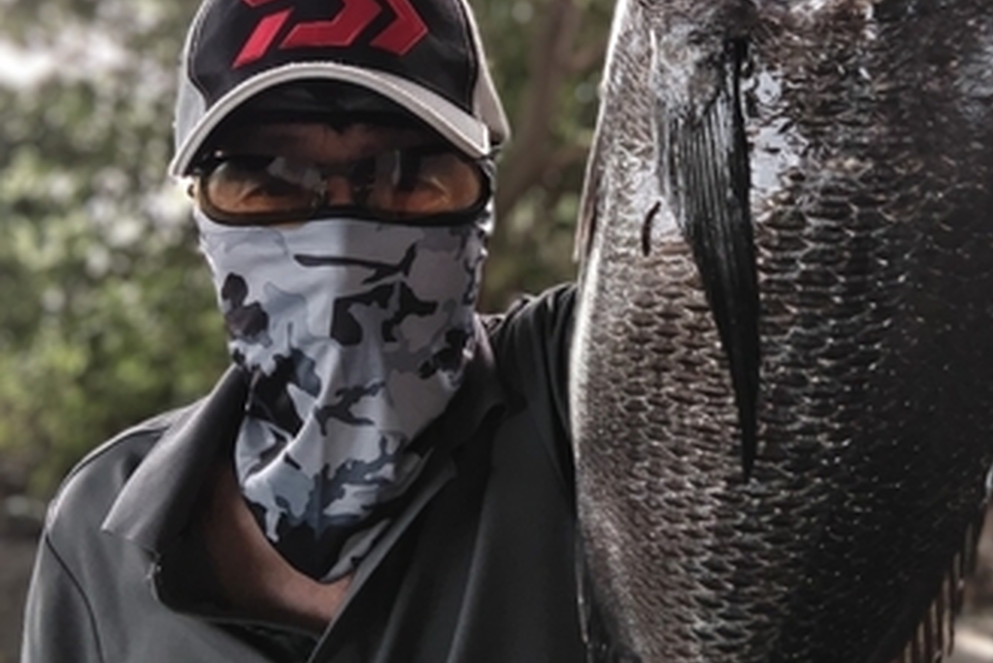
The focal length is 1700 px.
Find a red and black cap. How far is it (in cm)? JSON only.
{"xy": [340, 46], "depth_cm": 92.9}
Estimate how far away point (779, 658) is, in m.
0.835
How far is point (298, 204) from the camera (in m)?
0.941
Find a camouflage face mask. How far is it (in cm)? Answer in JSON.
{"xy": [340, 367], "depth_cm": 95.3}
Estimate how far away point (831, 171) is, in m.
0.790
